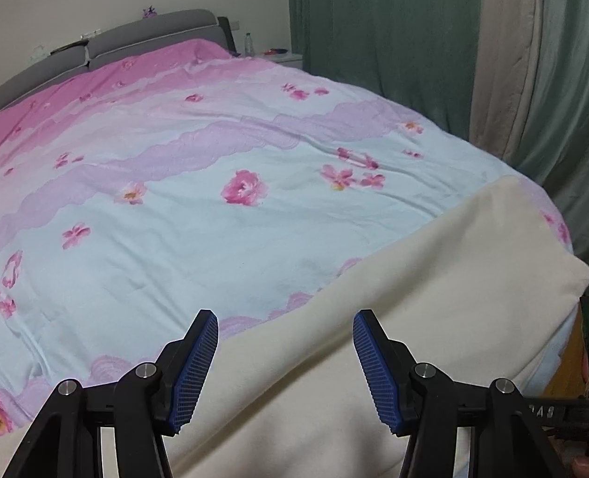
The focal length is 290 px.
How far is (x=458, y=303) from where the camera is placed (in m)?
0.266

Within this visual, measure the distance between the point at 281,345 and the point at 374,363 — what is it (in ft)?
0.496

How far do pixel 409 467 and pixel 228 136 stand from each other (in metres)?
0.516

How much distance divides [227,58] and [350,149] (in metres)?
1.001

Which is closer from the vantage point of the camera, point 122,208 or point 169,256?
point 169,256

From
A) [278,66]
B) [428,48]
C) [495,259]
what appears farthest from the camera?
[428,48]

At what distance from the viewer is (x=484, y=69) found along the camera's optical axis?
34.07 inches

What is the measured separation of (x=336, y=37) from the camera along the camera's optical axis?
1472 millimetres

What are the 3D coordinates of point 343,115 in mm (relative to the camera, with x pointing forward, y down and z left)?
(563, -264, -105)

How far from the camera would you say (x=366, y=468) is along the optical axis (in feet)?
0.535

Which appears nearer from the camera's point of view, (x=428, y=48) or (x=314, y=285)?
(x=314, y=285)

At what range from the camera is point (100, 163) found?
0.439 meters

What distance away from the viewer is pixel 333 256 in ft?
1.018

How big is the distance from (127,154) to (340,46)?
5.265ft

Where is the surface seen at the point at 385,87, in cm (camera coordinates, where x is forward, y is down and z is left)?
(144.3, -88.4, -53.8)

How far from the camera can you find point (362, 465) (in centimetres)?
16.6

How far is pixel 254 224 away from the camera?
0.344 metres
